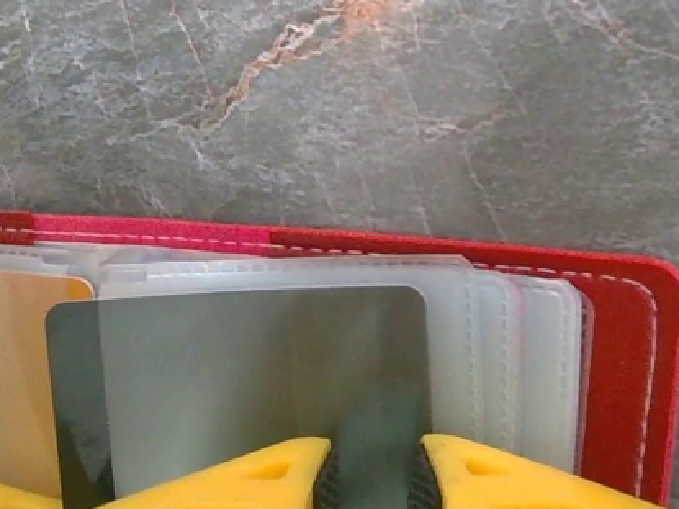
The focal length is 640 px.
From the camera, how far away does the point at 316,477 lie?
0.08m

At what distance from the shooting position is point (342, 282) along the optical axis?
92 millimetres

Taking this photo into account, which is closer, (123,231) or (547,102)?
(547,102)

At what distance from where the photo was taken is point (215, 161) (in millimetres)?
102

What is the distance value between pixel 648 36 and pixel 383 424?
0.06 meters

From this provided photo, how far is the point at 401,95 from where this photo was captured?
0.09 m

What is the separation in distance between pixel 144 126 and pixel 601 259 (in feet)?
0.24

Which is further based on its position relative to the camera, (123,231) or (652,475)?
(123,231)

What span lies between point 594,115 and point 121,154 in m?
0.07

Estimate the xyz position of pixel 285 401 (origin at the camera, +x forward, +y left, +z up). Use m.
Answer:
(0.097, 0.008, -0.022)

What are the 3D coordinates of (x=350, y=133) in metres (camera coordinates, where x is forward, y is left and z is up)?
(0.093, -0.002, 0.018)

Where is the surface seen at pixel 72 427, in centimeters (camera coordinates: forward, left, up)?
(10.2, 4.1, -2.6)

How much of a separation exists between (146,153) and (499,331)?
0.206 ft

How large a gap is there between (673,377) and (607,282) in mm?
15

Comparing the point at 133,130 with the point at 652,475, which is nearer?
the point at 652,475

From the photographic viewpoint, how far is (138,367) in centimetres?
10.1

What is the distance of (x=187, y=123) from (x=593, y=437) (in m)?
0.08

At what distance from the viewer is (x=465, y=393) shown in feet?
0.29

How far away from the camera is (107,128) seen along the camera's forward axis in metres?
0.11

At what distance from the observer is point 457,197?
8.9 cm

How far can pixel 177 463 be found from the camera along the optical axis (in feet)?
0.33
